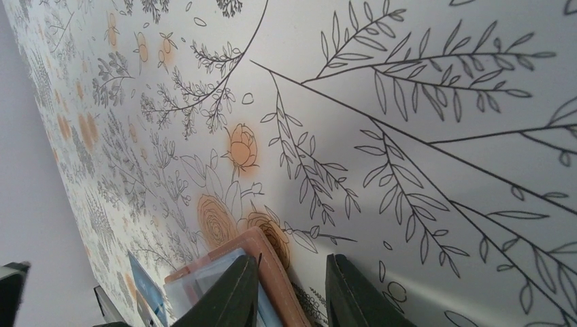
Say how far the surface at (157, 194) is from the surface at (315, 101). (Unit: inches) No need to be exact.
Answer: 6 inches
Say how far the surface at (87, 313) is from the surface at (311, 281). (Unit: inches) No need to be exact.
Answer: 31 inches
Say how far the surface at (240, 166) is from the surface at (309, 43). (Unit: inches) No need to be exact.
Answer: 2 inches
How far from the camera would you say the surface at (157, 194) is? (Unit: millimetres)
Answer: 202 millimetres
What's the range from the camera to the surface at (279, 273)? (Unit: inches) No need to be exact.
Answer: 4 inches
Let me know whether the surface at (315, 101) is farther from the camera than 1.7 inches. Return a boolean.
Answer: True
